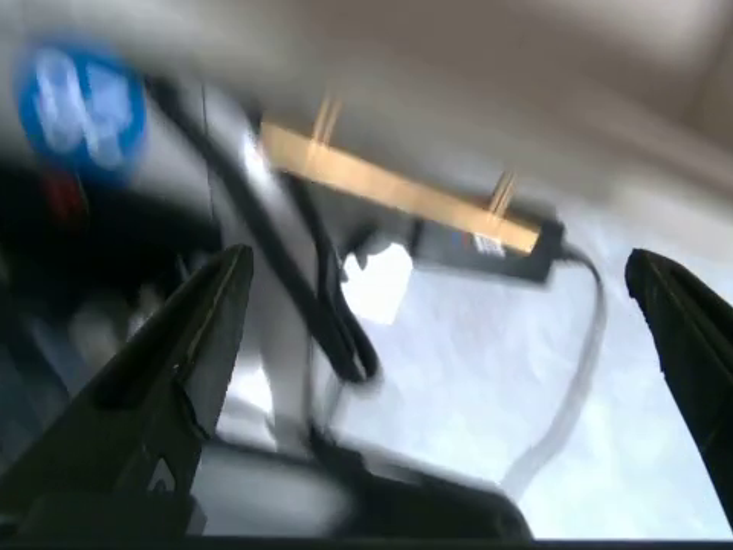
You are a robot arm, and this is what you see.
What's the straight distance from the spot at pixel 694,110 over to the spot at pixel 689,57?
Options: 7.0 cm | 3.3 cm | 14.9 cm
3.3 cm
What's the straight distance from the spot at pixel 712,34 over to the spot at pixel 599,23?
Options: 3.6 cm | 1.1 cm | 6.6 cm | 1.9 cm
6.6 cm
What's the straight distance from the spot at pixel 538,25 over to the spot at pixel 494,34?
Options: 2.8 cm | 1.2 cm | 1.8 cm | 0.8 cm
2.8 cm
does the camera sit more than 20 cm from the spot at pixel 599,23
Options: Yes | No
Yes
